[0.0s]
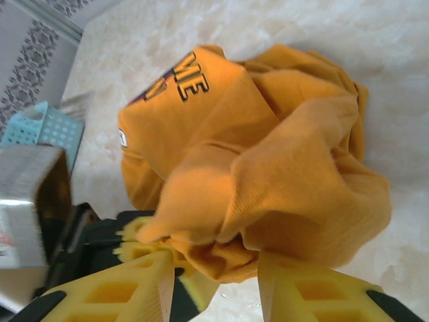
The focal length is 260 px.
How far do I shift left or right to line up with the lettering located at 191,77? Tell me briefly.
Estimate: 0.020 meters to the left.
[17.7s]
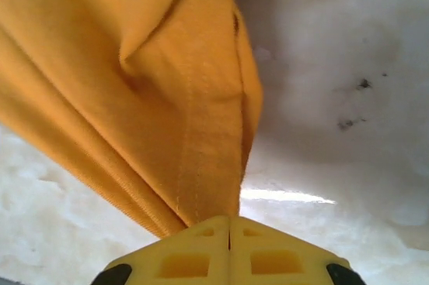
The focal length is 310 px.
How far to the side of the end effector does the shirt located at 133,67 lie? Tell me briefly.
About 0.038 meters to the left, I think.
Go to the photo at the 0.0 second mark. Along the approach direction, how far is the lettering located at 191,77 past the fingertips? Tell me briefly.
The lettering located at 191,77: 0.168 meters.
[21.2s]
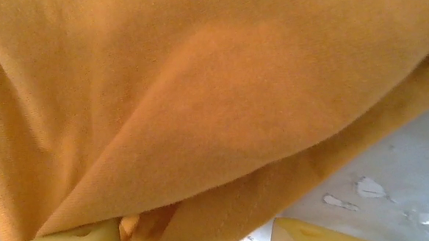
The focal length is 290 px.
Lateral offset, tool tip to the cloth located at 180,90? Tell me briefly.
Approximately 0.004 meters to the left.
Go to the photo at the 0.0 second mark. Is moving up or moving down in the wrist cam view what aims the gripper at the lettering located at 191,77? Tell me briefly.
Up, as the camera sees it.
